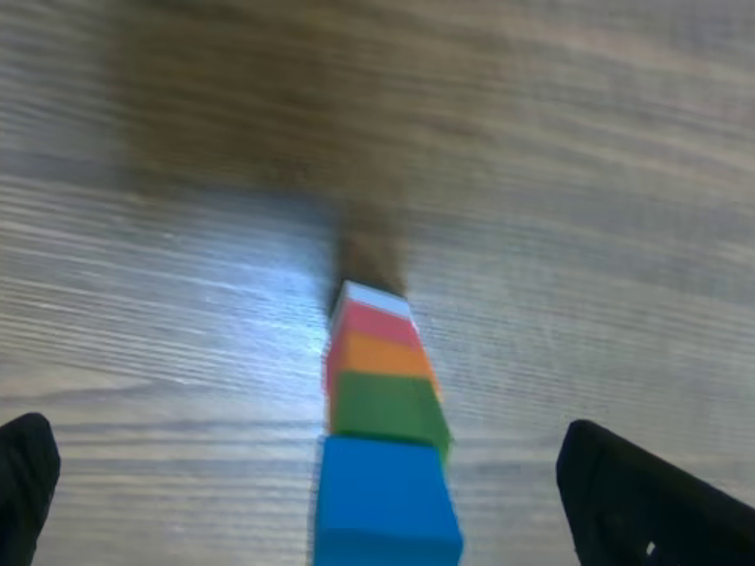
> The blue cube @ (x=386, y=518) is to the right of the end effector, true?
yes
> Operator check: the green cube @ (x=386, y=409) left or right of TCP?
right
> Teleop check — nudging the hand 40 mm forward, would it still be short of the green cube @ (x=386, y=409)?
no
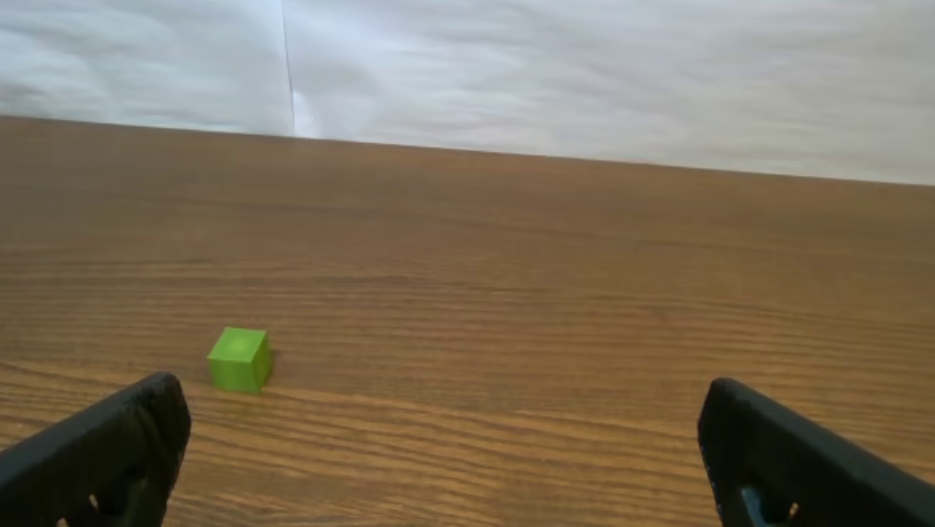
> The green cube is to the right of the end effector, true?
no
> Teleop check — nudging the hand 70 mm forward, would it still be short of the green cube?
yes
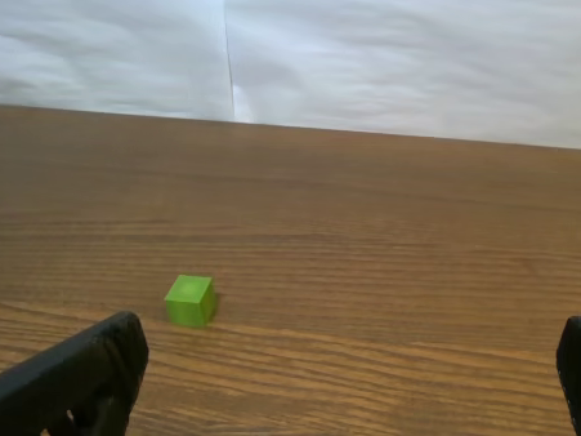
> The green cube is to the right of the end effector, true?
no
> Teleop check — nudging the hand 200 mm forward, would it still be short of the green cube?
no
